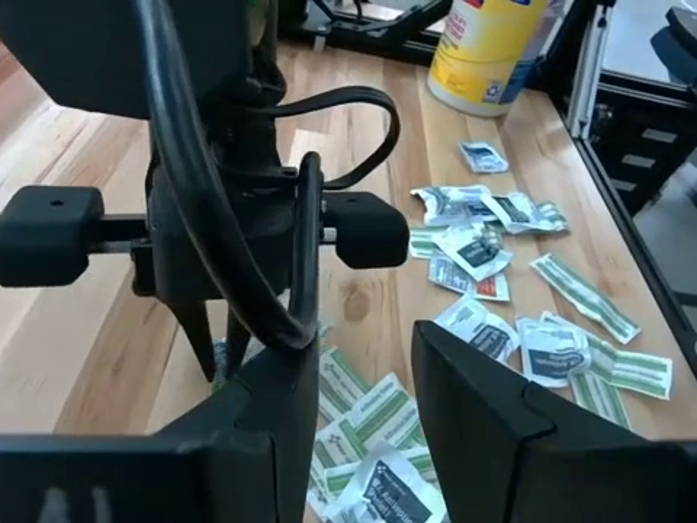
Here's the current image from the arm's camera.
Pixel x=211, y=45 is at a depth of 0.12 meters.
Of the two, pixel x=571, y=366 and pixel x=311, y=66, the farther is pixel x=311, y=66.
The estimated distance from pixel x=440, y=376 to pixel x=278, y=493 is 0.04 meters.
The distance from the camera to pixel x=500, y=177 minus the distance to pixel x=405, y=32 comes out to -0.12 meters.
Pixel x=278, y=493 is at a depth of 0.06 meters.
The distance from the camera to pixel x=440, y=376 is 0.09 meters.
